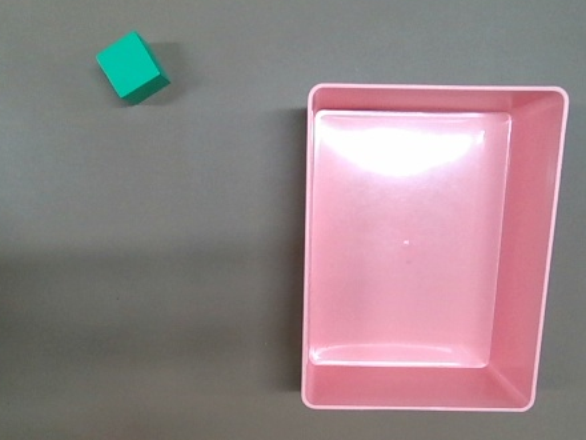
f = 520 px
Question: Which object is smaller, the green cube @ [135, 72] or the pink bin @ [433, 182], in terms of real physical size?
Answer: the green cube

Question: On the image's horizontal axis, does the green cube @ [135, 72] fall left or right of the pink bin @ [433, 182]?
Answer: left

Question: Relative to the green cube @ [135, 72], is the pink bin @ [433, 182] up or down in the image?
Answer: down

